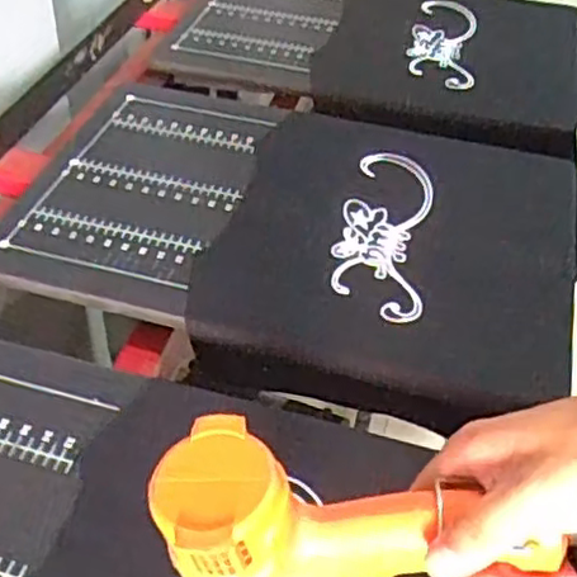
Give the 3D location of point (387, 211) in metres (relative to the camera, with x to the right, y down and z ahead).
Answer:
(0.112, -0.088, 0.917)

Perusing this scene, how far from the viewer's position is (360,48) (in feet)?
4.080

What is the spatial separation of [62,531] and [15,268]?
0.320 m

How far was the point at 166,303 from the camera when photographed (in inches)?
31.20

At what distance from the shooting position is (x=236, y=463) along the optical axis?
0.374 m

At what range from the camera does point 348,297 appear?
0.813 meters

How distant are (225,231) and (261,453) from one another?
52.5 centimetres

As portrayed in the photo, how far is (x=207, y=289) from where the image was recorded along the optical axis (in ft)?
2.638

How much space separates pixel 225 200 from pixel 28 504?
0.425 metres

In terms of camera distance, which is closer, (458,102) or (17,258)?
(17,258)

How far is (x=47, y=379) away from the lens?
70.8 centimetres

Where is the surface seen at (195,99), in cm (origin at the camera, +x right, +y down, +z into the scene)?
(-12.9, -26.4, 111.2)

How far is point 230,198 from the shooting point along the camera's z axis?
0.922 meters

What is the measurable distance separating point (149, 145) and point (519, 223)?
457 millimetres

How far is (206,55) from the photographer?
1201 mm

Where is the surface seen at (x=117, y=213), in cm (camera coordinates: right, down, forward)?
(-19.3, -8.4, 89.7)

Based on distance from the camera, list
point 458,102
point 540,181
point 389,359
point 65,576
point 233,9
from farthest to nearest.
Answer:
point 233,9, point 458,102, point 540,181, point 389,359, point 65,576

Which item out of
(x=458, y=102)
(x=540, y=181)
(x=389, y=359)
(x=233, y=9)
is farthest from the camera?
(x=233, y=9)

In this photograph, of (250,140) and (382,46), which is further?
(382,46)

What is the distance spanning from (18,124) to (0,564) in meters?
0.654

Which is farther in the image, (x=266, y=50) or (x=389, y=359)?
(x=266, y=50)

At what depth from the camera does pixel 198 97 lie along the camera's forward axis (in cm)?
112.8

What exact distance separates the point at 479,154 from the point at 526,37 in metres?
0.406
